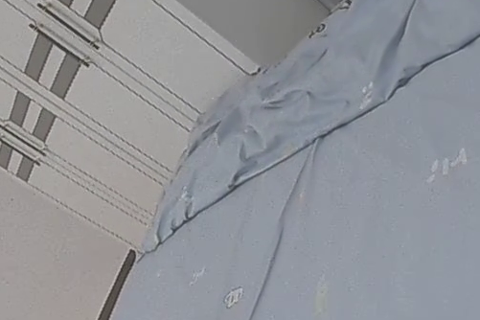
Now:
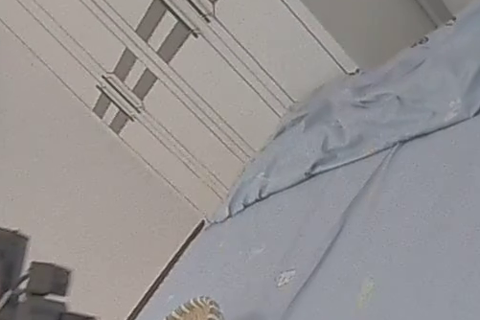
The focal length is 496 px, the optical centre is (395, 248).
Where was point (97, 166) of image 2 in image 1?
[12, 219]
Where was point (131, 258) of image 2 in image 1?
[68, 305]
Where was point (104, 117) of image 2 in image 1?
[10, 167]
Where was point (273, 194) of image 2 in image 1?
[200, 212]
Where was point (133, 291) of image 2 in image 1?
out of view
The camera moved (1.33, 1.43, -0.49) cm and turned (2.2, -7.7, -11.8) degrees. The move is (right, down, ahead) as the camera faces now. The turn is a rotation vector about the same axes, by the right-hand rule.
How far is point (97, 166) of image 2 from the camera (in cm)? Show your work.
Match in image 1: (12, 219)
Lens distortion: too large to triangulate
Estimated depth ~ 288.1 cm
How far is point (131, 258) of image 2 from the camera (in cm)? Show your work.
Match in image 1: (68, 305)
Lens distortion: too large to triangulate
Estimated depth ~ 314.9 cm
